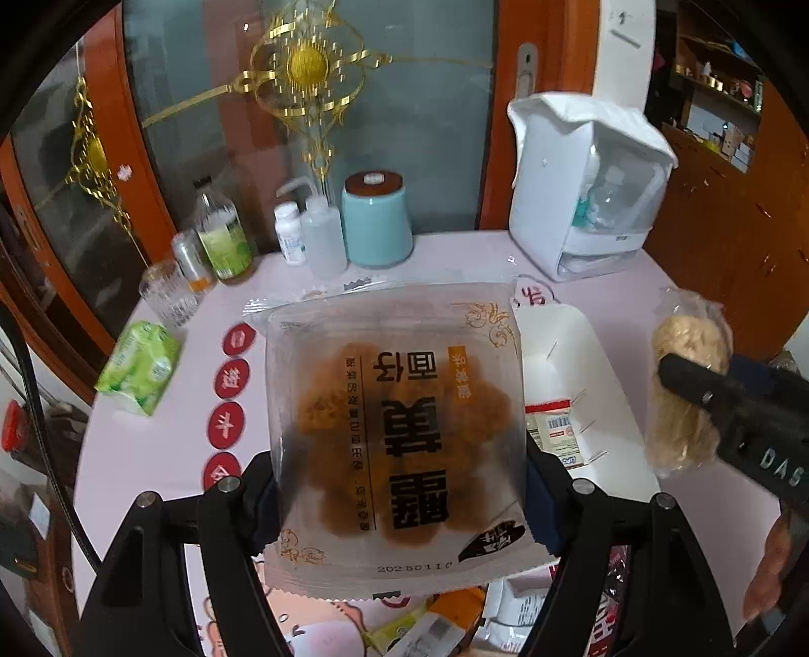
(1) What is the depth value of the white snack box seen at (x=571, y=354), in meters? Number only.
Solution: 0.316
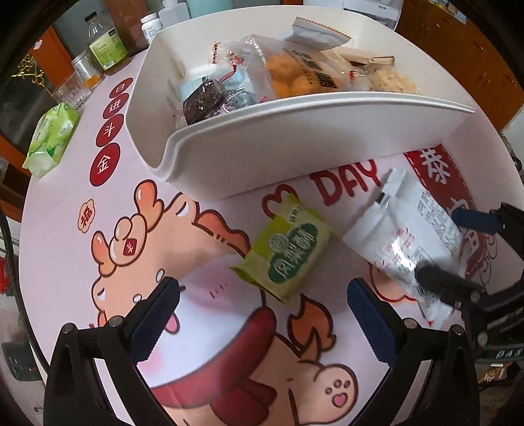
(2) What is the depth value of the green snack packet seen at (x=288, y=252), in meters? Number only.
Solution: 0.124
